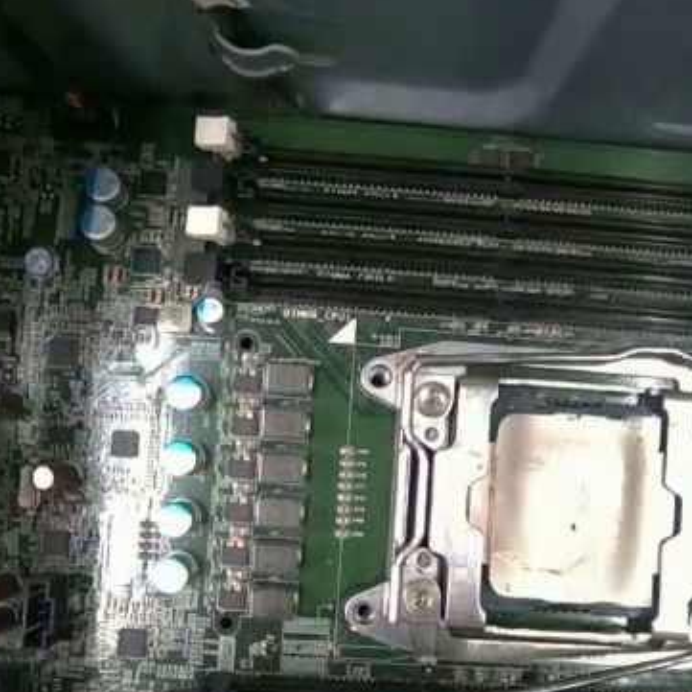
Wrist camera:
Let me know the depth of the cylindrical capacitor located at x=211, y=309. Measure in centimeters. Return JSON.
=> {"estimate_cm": 17.5}
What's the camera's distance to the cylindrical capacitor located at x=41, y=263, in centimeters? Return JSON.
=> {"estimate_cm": 18.0}
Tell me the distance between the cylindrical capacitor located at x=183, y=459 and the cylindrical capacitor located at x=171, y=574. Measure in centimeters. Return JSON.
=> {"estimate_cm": 2.6}
